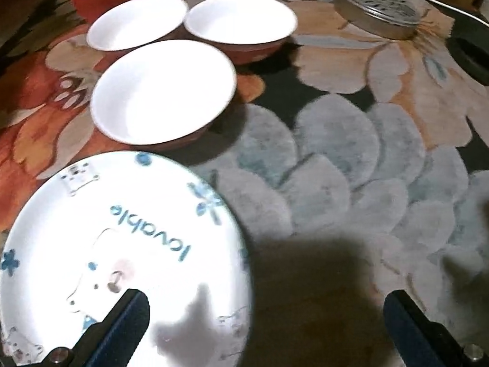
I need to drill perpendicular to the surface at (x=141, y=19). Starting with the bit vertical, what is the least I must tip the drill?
About 40 degrees.

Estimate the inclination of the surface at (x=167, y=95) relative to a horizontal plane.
About 17 degrees.

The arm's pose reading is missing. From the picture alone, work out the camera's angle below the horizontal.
About 63 degrees.

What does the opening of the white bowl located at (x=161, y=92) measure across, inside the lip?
About 10.1cm.

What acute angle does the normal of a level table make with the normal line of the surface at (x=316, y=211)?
About 0 degrees.

